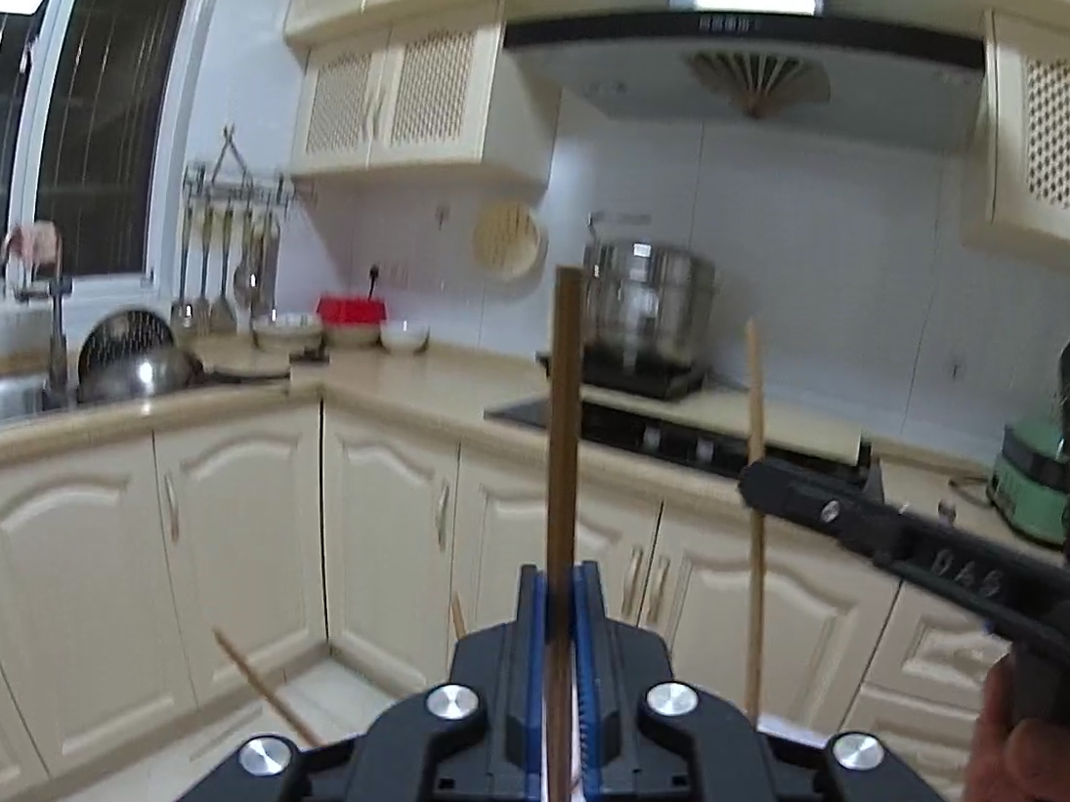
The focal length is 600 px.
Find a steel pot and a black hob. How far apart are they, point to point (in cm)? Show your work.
Steel pot: pixel (647, 296), depth ≈ 112.0 cm
Black hob: pixel (669, 442), depth ≈ 105.8 cm
Gap in the image plane ≈ 27.8 cm
Depth gap = 112.0 - 105.8 = 6.2 cm
Straight-line distance = sqrt(gap in the image plane^2 + depth gap^2) = sqrt(27.8^2 + 6.2^2) = 28.5 cm
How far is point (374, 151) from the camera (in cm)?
145.9
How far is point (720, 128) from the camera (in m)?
1.32
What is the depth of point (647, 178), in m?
1.44
